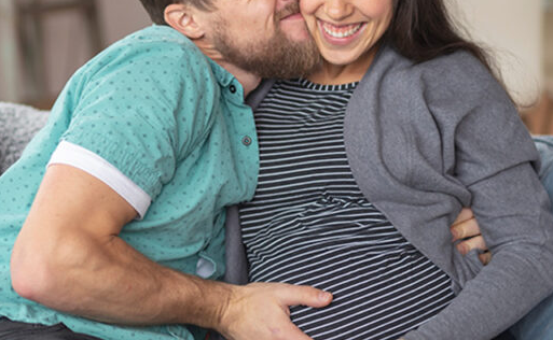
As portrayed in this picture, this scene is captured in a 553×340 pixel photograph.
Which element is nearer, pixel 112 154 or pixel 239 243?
pixel 112 154

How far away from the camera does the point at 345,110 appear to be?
60.8 inches

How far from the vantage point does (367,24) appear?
1.54 metres

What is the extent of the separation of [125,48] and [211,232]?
28cm

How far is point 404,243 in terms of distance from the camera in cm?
146

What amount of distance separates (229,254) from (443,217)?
29cm

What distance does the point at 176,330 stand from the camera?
1.39 m

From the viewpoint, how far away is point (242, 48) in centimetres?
155

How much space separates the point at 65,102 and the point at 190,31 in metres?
0.28

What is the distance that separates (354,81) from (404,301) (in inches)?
13.7

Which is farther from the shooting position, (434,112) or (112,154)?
(434,112)

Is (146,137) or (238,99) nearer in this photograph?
(146,137)

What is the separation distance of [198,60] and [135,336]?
0.36 meters

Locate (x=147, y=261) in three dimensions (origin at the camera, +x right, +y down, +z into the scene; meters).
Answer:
(-0.15, 0.11, 1.29)

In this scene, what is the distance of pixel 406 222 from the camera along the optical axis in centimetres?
145

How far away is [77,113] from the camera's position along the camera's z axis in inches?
51.2

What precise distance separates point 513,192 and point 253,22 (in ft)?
1.37

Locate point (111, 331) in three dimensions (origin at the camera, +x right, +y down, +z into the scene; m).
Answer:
(-0.20, 0.19, 1.31)

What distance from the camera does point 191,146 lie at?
1.39 metres

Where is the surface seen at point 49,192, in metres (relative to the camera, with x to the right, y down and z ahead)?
(-0.25, 0.02, 1.21)

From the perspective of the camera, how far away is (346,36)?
1.53 meters
